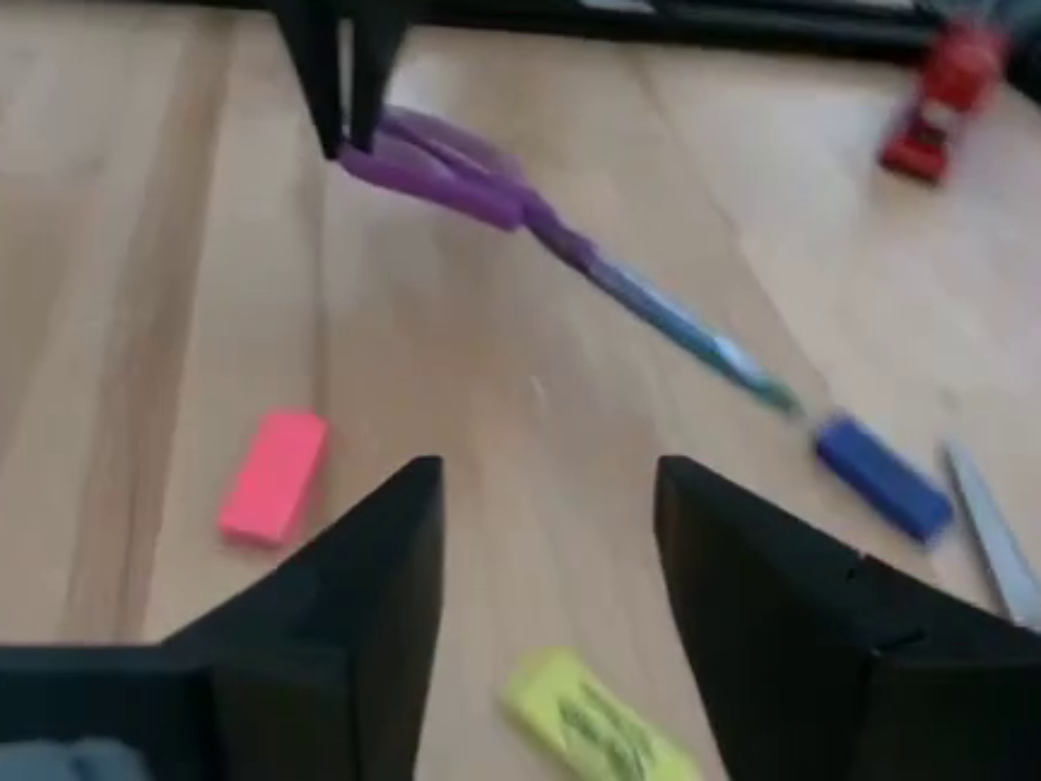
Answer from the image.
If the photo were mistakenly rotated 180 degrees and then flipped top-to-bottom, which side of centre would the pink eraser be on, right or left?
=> Right
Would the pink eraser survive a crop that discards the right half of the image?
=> Yes
